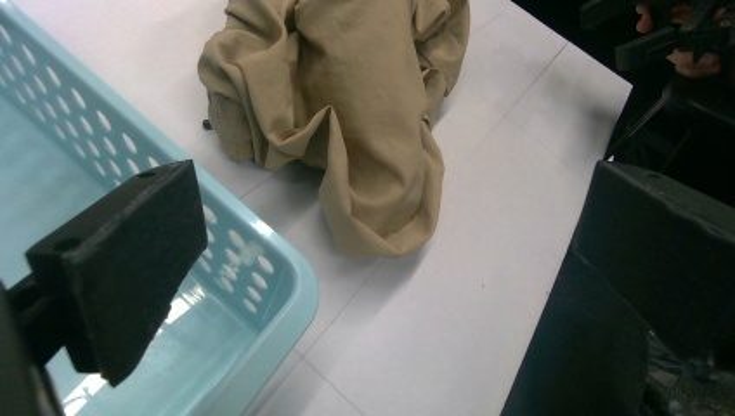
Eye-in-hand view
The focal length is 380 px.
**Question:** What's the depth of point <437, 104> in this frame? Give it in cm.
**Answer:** 31.3 centimetres, roughly.

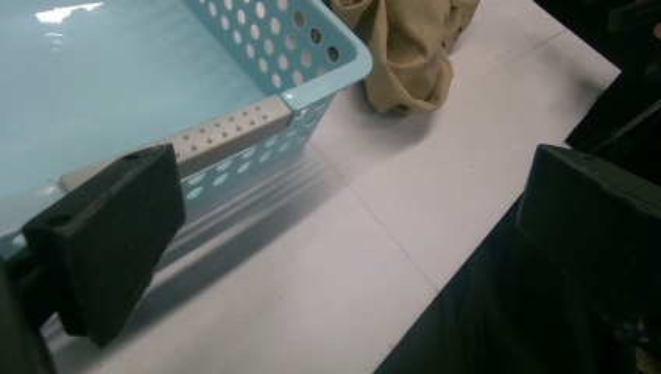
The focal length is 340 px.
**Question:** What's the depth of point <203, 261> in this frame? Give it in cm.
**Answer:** 17.5 centimetres, roughly.

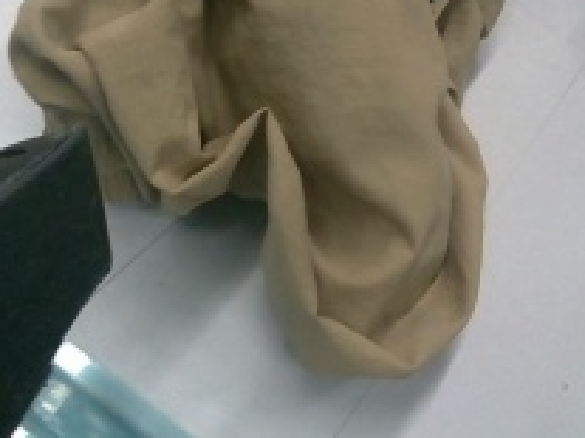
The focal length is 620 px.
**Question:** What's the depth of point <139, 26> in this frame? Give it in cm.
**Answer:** 17.2 centimetres, roughly.

